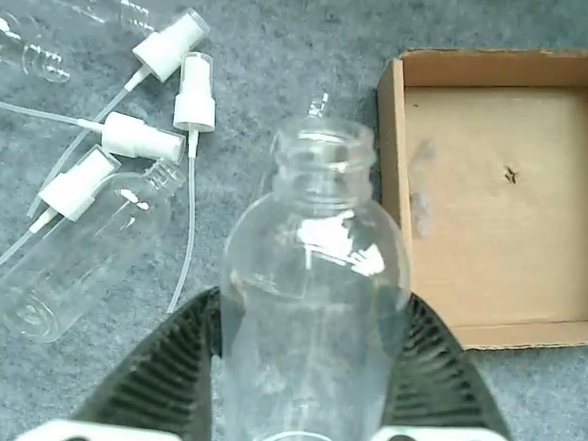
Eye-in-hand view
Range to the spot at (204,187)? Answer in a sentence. In camera coordinates, the spot at (204,187) has a depth of 10.3 inches.
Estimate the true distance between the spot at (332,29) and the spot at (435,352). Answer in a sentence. The spot at (435,352) lies at a distance from the spot at (332,29) of about 9.0 inches.
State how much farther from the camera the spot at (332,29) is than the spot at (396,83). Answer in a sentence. In this image, the spot at (332,29) is behind the spot at (396,83) by roughly 1.6 inches.
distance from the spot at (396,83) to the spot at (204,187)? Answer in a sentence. The vector from the spot at (396,83) to the spot at (204,187) has a length of 4.8 inches.
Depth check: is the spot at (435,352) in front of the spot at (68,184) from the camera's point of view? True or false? true
